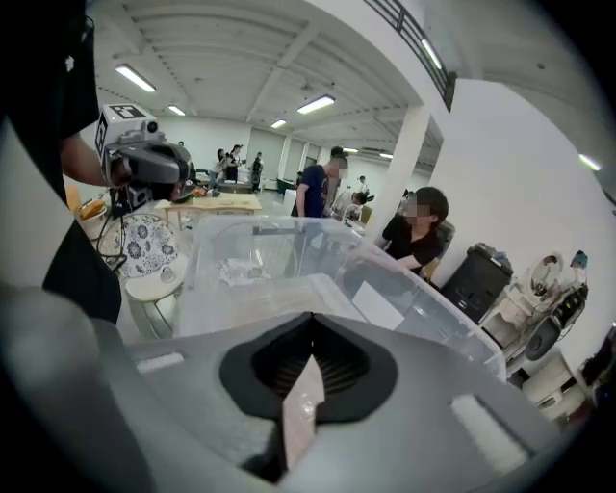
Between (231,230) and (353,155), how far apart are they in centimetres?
606.4

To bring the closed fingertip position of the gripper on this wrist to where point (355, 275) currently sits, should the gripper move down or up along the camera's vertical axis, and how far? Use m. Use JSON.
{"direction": "down", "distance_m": 0.051}

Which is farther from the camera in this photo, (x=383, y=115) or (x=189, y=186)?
(x=383, y=115)

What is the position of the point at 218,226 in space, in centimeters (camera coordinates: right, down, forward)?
(-21.8, -3.8, 30.7)

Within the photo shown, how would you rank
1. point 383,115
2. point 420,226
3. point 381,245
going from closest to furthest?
point 420,226 < point 381,245 < point 383,115

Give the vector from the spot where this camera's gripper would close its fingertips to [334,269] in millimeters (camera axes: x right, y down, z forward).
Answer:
(89, 42, 411)

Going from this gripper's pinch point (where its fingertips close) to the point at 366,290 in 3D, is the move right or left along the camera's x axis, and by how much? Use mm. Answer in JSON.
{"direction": "right", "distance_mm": 169}

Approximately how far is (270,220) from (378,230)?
1843 millimetres

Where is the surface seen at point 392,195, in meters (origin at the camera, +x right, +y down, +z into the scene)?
(1.043, -0.609, 1.699)

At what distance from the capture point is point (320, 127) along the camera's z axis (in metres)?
3.824

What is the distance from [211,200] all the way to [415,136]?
2.793 m

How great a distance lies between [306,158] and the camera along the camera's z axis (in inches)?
223.33

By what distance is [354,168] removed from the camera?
5.050 metres

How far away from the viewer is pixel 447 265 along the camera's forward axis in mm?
1686

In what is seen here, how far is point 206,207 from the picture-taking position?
1530mm

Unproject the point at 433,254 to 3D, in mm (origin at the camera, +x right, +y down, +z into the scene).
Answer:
(752, 73, 743)

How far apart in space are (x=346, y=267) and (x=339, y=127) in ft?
15.861

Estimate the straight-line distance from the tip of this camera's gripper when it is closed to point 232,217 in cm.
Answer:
31.9

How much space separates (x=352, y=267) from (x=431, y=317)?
10.21 inches

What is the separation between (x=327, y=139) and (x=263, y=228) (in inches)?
247.90

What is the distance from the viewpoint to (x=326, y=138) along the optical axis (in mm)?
5037

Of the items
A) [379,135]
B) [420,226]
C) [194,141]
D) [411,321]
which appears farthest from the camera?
[194,141]

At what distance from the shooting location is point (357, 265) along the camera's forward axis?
0.436m

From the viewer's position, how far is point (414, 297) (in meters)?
0.294

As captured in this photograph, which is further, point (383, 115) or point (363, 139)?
point (363, 139)

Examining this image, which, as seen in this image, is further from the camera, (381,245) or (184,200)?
(184,200)

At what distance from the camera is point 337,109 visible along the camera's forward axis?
102.48 inches
